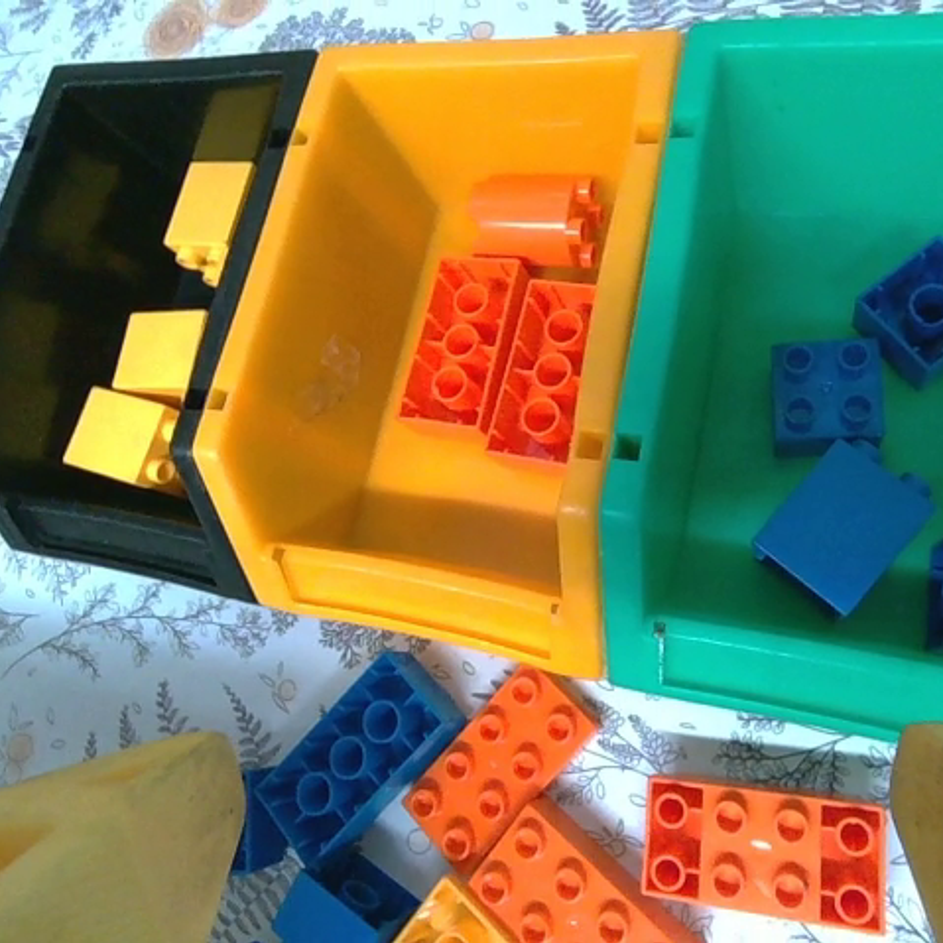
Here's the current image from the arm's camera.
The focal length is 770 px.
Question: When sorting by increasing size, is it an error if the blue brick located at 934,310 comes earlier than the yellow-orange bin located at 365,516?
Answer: No

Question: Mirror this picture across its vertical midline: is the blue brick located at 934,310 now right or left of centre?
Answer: Left

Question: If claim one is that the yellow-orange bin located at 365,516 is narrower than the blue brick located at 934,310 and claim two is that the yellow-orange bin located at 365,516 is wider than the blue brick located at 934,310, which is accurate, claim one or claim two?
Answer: Claim two

